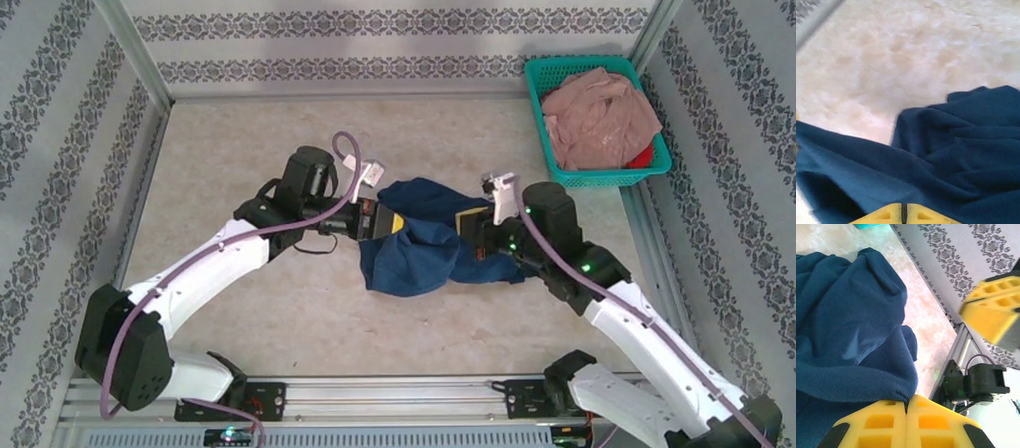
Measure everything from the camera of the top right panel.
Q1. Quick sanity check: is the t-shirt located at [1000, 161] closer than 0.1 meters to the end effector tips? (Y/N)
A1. N.

